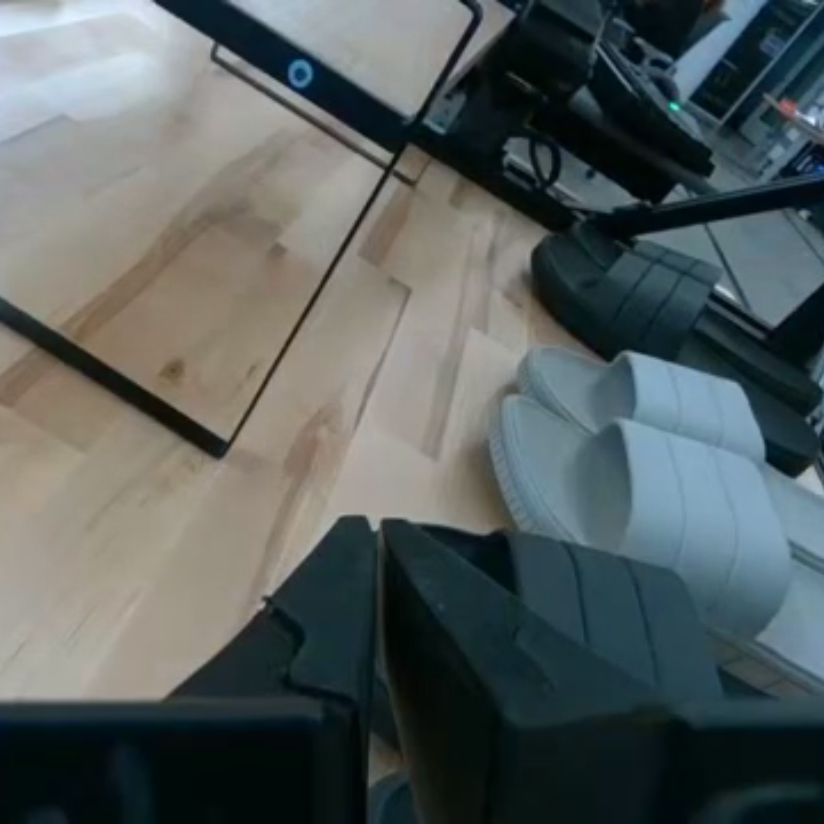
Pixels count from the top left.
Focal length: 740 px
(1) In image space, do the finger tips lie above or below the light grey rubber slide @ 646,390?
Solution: below
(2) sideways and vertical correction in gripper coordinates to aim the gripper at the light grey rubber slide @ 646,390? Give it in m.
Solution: right by 0.180 metres; down by 0.071 metres
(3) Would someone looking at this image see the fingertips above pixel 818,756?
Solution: yes
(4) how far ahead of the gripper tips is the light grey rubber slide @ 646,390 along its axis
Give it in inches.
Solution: 11.9 inches
